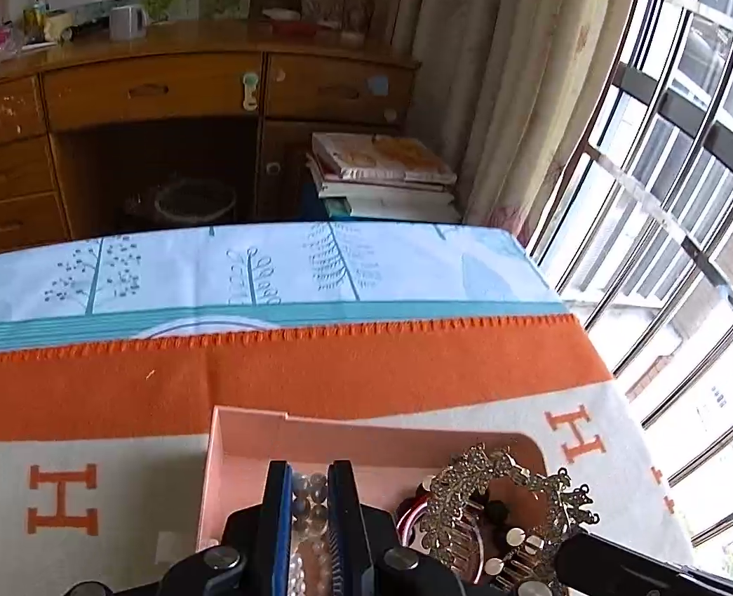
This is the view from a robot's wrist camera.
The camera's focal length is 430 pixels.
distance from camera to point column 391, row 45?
About 102 centimeters from the camera.

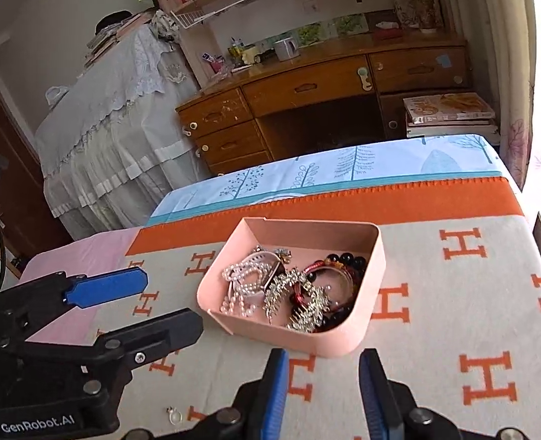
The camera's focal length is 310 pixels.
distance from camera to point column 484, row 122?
About 66 centimeters from the camera.

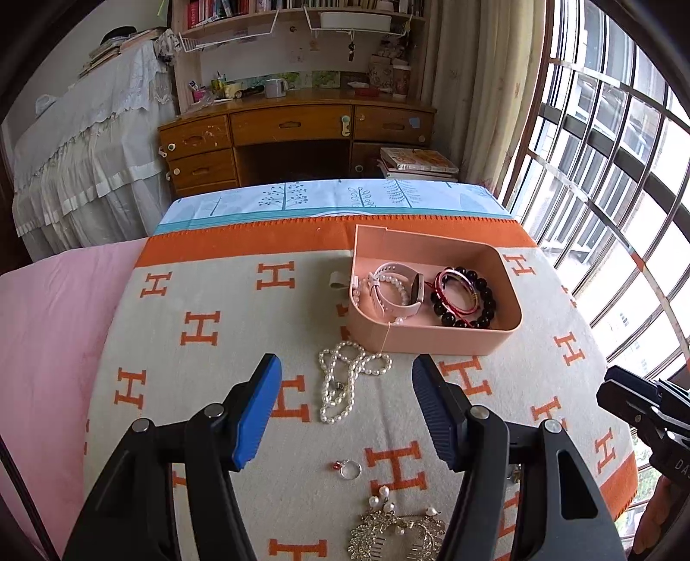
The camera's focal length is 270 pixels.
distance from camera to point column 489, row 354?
About 24 centimeters from the camera.

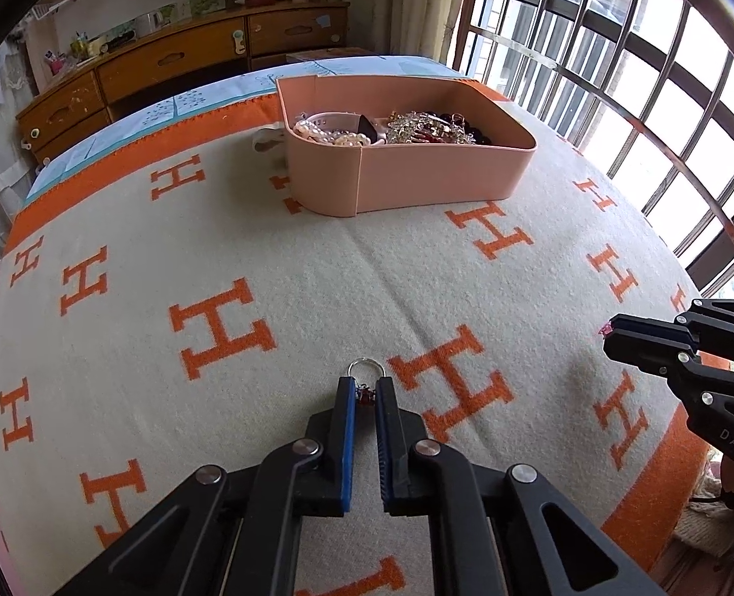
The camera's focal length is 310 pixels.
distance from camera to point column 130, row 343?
About 13 centimeters from the camera.

